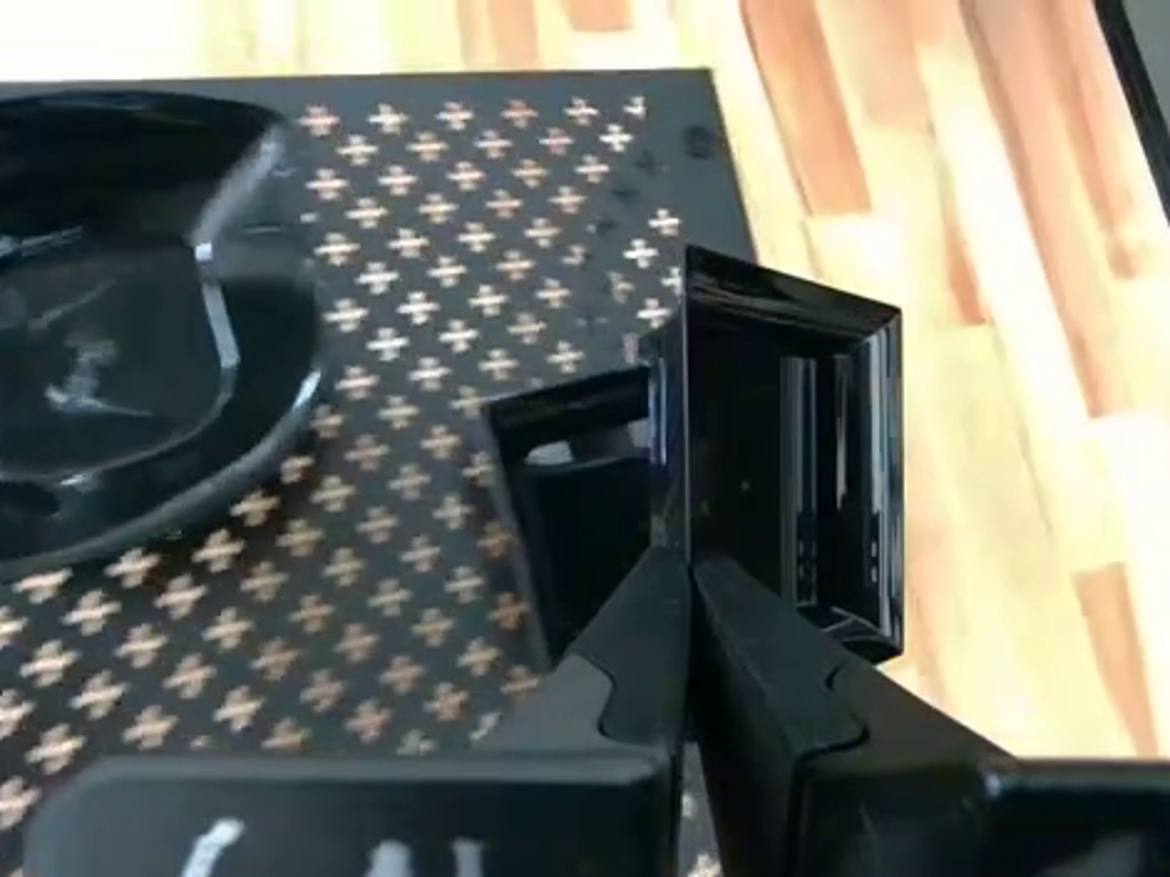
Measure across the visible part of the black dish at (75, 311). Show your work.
Real size ≈ 8.8 cm
Edge pixels: (72, 95), (72, 562)
Apparent size = 562 - 95 = 467 px
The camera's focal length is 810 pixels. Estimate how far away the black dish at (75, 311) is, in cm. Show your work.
Distance from the camera = focal length × real size / apparent size = 810 × 8.8 / 467 = 15.3 cm
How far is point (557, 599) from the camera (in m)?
0.176
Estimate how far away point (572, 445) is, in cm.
18.4
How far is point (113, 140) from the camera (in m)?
0.153
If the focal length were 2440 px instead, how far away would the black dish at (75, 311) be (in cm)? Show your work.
Distance from the camera = focal length × real size / apparent size = 2440 × 8.8 / 467 = 46.0 cm
